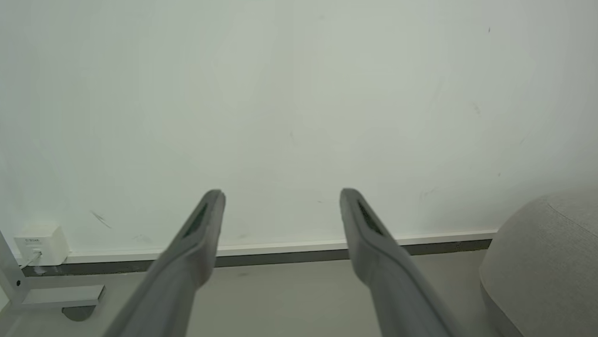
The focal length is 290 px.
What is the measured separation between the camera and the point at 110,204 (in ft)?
2.10

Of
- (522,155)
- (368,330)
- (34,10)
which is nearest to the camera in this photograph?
(34,10)

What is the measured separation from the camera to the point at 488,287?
61.5 cm

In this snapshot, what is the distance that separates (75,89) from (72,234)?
370mm

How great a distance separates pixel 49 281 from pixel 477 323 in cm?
102.9

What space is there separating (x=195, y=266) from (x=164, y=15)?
0.57 metres

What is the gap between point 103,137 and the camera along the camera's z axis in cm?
57.6

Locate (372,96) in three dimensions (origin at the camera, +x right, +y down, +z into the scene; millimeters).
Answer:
(158, -157, 638)

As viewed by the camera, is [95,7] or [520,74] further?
[520,74]

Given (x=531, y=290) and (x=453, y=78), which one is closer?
(x=531, y=290)

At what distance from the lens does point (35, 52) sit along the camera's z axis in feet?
1.61

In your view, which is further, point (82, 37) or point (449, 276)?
point (449, 276)

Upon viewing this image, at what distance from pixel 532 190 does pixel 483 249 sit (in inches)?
8.55

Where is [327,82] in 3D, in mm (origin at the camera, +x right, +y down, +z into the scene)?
(60, -180, 610)

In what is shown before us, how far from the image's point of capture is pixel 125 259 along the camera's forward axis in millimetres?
698

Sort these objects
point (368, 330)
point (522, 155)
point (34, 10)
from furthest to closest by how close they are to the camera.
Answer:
point (522, 155) → point (368, 330) → point (34, 10)

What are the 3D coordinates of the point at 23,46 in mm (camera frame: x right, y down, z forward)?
(-516, -231, 482)

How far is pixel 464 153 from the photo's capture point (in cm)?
74.2

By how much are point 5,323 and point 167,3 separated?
73.1cm

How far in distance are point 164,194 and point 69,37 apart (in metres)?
0.36

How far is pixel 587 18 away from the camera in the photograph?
2.094ft

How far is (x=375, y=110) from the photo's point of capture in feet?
2.15

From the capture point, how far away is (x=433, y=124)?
692 mm
